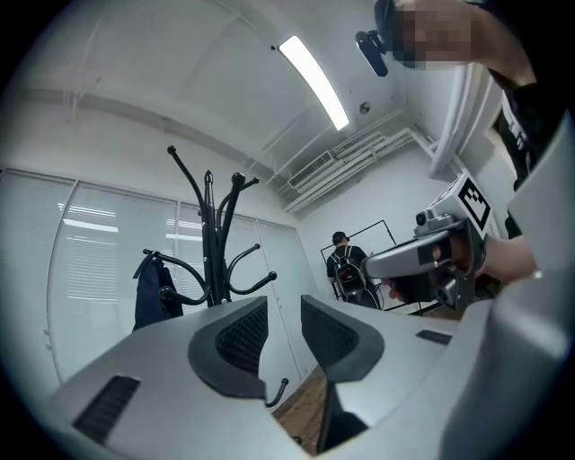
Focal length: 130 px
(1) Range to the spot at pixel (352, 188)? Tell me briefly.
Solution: The distance from the camera to the spot at pixel (352, 188) is 252.2 centimetres.
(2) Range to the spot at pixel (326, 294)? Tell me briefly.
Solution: The distance from the camera to the spot at pixel (326, 294) is 228.4 centimetres.
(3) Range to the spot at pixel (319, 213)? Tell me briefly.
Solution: The distance from the camera to the spot at pixel (319, 213) is 286.2 centimetres.
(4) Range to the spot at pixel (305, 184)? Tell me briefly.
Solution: The distance from the camera to the spot at pixel (305, 184) is 246.8 centimetres.
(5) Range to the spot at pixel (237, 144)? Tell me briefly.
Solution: The distance from the camera to the spot at pixel (237, 144) is 183.6 centimetres.
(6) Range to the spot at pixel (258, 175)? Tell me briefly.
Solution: The distance from the camera to the spot at pixel (258, 175) is 263.3 centimetres.
